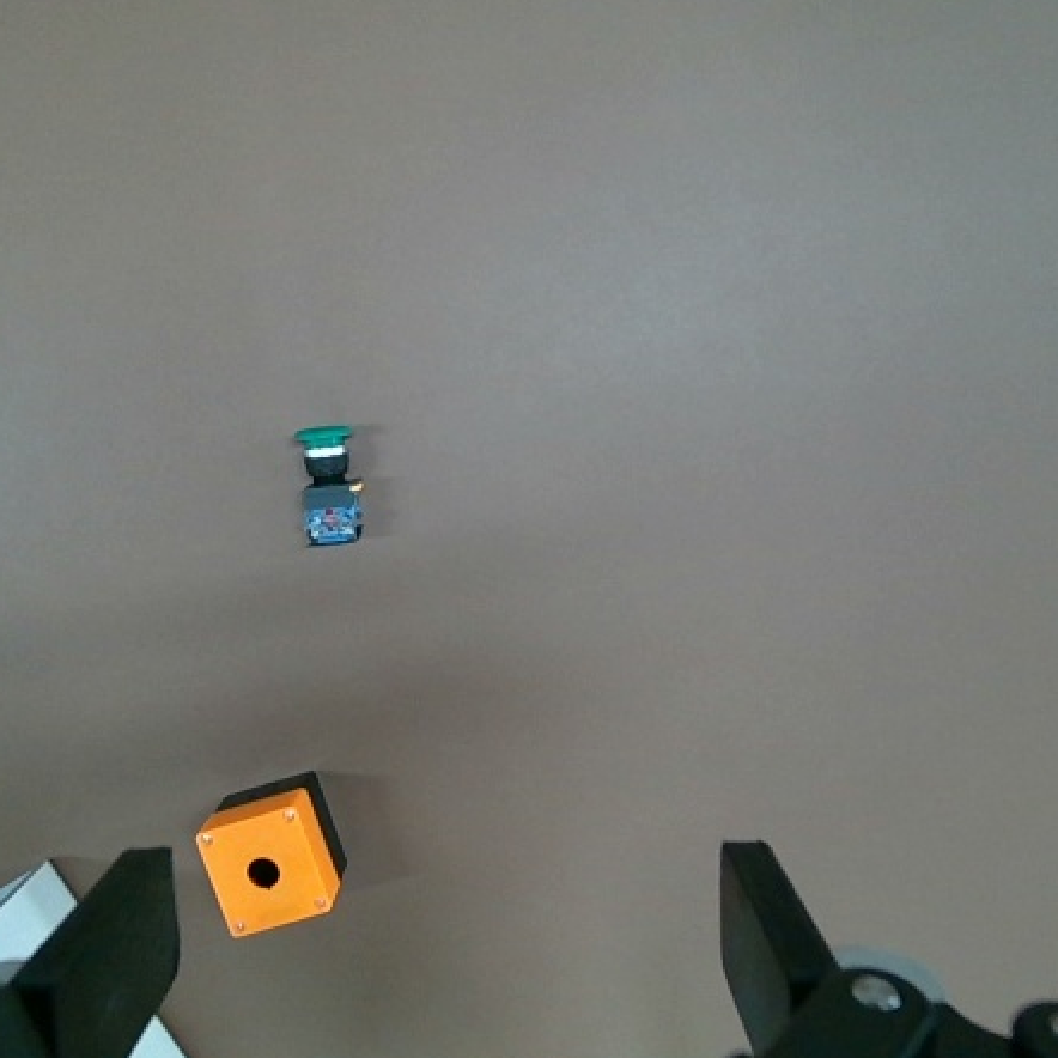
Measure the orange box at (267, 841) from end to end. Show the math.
Real size ≈ 9.2 cm
Edge pixels: (251, 791), (294, 921)
Apparent size = sqrt((294 - 251)^2 + (921 - 791)^2) = 137 px
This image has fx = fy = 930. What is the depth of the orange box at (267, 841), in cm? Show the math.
Distance from the camera = focal length * real size / apparent size = 930 * 9.2 / 137 = 62.5 cm
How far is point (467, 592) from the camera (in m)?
0.652
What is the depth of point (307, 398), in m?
0.637
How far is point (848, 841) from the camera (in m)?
0.670
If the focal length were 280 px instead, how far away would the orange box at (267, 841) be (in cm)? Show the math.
Distance from the camera = focal length * real size / apparent size = 280 * 9.2 / 137 = 18.8 cm
